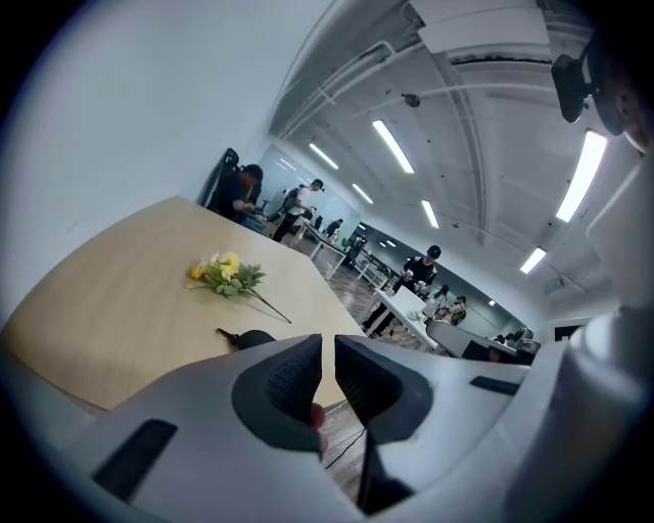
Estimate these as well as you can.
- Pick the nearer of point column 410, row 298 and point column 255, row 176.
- Point column 255, row 176
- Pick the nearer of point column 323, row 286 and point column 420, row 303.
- Point column 323, row 286
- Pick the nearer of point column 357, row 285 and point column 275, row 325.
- Point column 275, row 325
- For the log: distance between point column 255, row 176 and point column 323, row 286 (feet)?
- 4.5 feet
